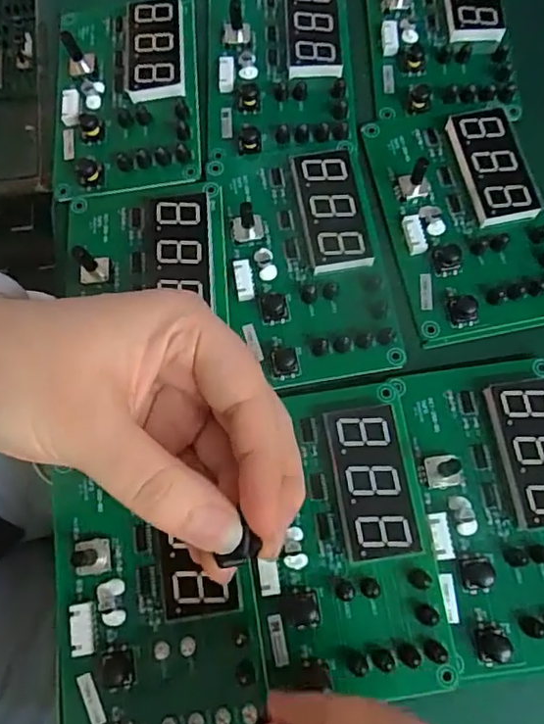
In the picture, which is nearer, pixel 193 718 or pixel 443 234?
pixel 193 718

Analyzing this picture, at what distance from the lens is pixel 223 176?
11.40 inches

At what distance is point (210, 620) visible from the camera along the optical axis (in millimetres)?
230

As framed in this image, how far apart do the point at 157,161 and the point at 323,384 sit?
0.139 metres

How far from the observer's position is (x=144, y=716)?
220mm

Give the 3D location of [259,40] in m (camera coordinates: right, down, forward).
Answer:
(-0.007, -0.177, 0.318)

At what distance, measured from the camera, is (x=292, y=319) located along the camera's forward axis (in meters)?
0.269

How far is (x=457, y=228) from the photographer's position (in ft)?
0.939

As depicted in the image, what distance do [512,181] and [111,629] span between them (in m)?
0.268

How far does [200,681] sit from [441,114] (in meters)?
0.287

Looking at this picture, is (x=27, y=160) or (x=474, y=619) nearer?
(x=474, y=619)

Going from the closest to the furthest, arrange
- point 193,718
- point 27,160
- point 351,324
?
point 193,718
point 351,324
point 27,160

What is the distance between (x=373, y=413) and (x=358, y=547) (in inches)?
2.11

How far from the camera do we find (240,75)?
307mm

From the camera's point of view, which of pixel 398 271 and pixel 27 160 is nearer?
pixel 398 271

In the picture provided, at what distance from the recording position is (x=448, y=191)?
0.291m

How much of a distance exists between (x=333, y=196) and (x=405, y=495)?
0.140 meters

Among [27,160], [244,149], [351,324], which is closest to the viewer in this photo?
[351,324]

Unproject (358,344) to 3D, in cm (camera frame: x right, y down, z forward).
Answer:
(3.9, -0.8, 26.6)

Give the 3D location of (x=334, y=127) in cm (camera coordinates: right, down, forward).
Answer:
(3.2, -12.0, 29.7)

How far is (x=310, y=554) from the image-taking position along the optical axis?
23.9 centimetres

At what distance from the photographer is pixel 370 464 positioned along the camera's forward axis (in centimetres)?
24.1

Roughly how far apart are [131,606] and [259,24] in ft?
0.986
